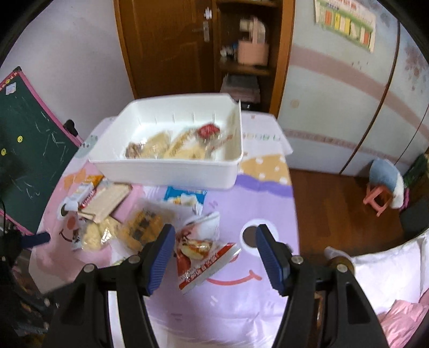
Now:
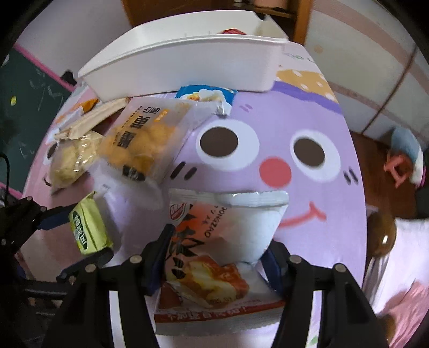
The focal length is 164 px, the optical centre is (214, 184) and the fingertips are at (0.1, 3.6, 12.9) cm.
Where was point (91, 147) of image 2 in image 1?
[111, 229]
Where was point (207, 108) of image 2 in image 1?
[186, 212]
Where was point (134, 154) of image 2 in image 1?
[144, 246]
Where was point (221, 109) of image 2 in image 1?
[195, 210]
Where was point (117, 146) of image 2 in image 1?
[132, 237]
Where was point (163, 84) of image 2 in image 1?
[154, 181]
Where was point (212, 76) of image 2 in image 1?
[190, 181]
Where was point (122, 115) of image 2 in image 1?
[130, 210]
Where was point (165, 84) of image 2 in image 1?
[156, 181]
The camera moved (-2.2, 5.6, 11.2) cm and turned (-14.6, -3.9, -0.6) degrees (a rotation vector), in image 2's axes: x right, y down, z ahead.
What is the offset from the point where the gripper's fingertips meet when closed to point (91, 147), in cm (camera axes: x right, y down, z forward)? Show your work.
In image 1: (111, 229)
Lens distortion: too large to triangulate
Estimated depth ≈ 14.7 cm
Right of the camera ≈ -14.3 cm
Down from the camera ≈ -4.3 cm
Offset = (right, down, depth) - fingertips = (-14.3, -4.3, 14.7) - (0.1, 3.6, 12.9) = (-14.4, -7.9, 1.8) cm
Between the fingers? no
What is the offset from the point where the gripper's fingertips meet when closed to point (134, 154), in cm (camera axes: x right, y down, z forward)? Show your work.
In image 1: (144, 246)
Lens distortion: too large to triangulate
Estimated depth ≈ 12.3 cm
Right of the camera ≈ -6.7 cm
Down from the camera ≈ -2.5 cm
Offset = (right, down, depth) - fingertips = (-6.7, -2.5, 12.3) - (0.1, 3.6, 12.9) = (-6.8, -6.1, -0.6) cm
Between the fingers? no
